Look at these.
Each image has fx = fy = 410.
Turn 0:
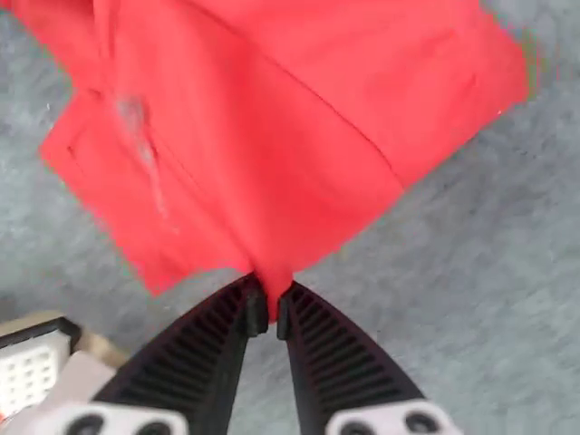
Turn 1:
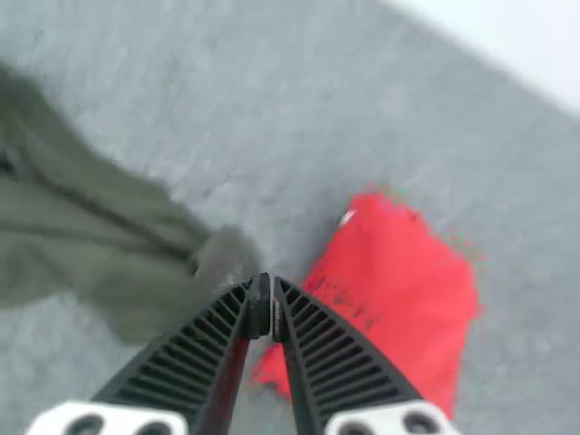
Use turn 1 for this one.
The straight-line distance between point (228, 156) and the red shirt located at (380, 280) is 15 cm.
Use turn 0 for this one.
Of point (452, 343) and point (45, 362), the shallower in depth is point (45, 362).
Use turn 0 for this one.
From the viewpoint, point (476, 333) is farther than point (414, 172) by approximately 6 cm.
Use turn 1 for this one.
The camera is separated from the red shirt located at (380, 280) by 32 cm.
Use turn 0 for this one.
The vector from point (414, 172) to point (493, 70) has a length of 6 cm.
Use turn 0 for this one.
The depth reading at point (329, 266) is 26 cm.
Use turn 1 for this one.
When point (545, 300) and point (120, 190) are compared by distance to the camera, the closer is point (120, 190).
